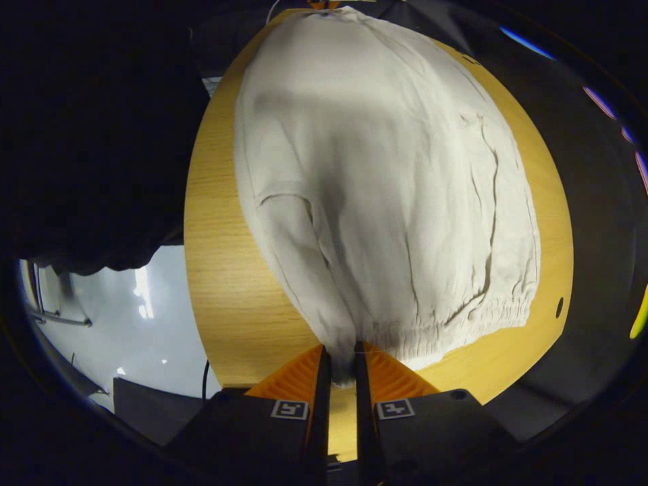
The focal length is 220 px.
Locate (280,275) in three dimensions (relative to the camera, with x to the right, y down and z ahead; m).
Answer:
(-0.027, 0.023, 0.130)

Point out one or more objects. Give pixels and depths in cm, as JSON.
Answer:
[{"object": "elastic waist", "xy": [458, 330], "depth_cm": 15.0}]

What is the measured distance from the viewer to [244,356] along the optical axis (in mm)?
131

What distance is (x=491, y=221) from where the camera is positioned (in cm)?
16.3

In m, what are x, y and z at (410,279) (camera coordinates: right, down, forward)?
(0.062, 0.030, 0.145)

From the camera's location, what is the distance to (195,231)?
0.13 meters

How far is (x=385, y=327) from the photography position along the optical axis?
0.14 metres

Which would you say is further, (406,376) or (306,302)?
(306,302)

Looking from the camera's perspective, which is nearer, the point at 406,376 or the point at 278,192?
the point at 406,376

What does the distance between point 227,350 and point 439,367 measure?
19.5cm

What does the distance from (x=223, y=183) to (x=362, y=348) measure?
15.6 centimetres

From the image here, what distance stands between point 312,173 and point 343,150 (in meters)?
0.03

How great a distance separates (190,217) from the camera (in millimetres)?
128

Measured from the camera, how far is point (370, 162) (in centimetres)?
14.1

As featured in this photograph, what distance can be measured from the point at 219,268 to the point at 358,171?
0.390 feet

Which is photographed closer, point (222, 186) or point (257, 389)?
point (257, 389)

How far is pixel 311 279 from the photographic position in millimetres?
129

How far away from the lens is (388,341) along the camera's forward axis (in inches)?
5.51
